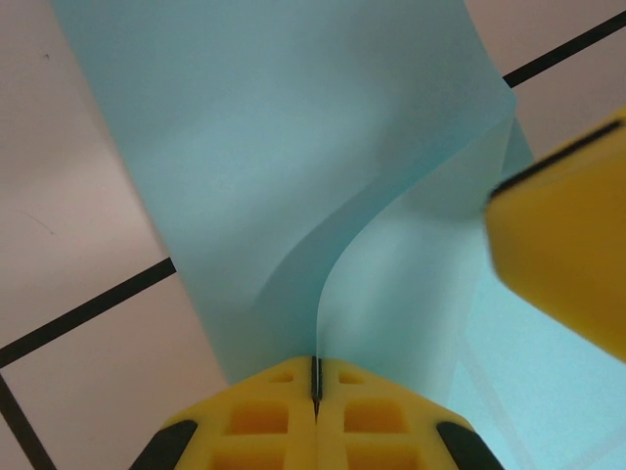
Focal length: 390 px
Between the surface at (213,192) and the surface at (342,45), what's the distance? Measure in centimetres.
=> 5.1 cm or so.
I'd like the distance from the camera to the surface at (223,243). Measure in centimetres.
=> I'd say 9.5 cm.
depth from camera for the surface at (430,335)
Measure in centimetres.
=> Around 10.0 cm.
What's the straight distance from the surface at (125,387) over to the surface at (223,243)? Measure in centimetres.
=> Around 4.1 cm.
Work out how far the surface at (125,40) is from the camera's viewpoint. Measure in centimetres.
=> It's about 9.4 cm away.
